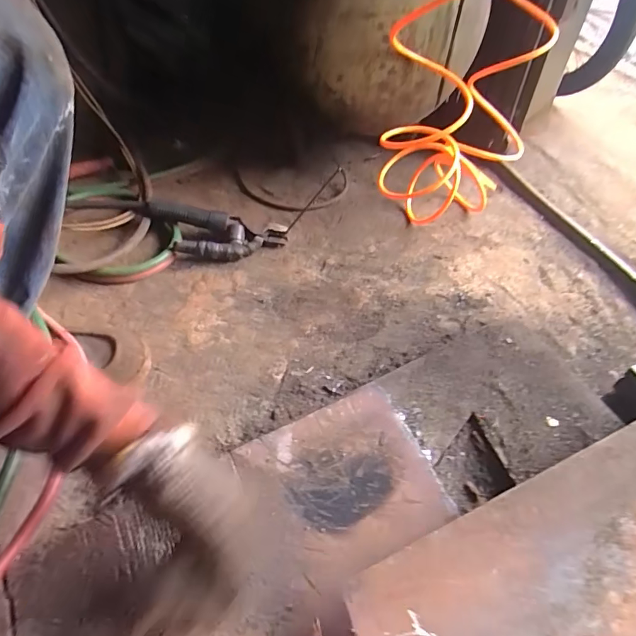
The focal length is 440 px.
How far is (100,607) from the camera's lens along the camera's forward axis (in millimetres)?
415

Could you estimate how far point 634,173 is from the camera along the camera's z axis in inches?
34.79

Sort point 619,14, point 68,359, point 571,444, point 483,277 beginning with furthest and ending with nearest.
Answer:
point 619,14 → point 483,277 → point 571,444 → point 68,359

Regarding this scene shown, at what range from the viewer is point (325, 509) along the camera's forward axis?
46.2 cm

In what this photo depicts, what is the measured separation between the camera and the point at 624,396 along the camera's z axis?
1.820 ft

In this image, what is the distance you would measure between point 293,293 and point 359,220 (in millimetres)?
204

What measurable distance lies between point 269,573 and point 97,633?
0.150 metres

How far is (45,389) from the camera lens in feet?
1.095

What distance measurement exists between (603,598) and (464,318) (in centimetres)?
36.8

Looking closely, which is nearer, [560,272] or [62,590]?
[62,590]

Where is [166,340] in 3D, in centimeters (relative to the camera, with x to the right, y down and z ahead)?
(-20.9, 3.0, 63.2)

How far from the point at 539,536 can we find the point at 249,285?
49.4 centimetres

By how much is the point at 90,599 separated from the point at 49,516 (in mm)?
109

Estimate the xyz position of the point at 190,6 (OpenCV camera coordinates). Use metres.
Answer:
(-0.378, -0.929, 1.309)

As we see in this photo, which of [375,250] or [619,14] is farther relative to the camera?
[619,14]

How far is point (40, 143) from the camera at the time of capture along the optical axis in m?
0.355

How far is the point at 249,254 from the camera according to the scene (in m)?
0.727

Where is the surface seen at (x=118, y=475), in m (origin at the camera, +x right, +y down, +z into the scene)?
(-0.147, 0.117, 0.344)

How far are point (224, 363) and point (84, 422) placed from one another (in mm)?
271

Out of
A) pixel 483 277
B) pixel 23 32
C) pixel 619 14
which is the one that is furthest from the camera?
pixel 619 14

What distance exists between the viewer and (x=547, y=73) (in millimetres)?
786

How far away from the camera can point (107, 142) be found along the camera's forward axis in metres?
0.791

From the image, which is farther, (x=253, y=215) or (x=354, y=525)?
(x=253, y=215)
